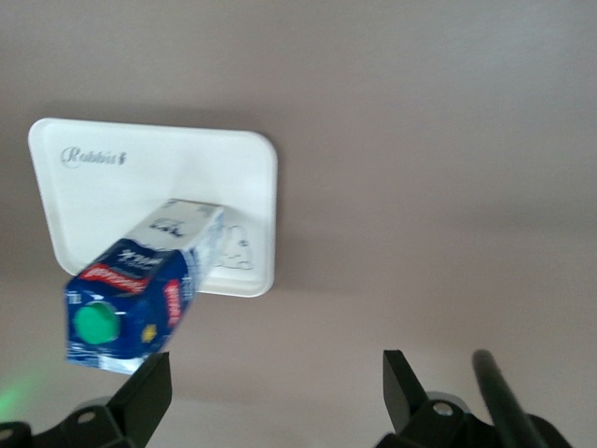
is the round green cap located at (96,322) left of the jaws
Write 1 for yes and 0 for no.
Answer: 1
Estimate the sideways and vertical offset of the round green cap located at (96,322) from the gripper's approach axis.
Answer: left by 145 mm, down by 27 mm
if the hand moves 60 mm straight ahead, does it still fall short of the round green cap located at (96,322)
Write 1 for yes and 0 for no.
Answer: 1
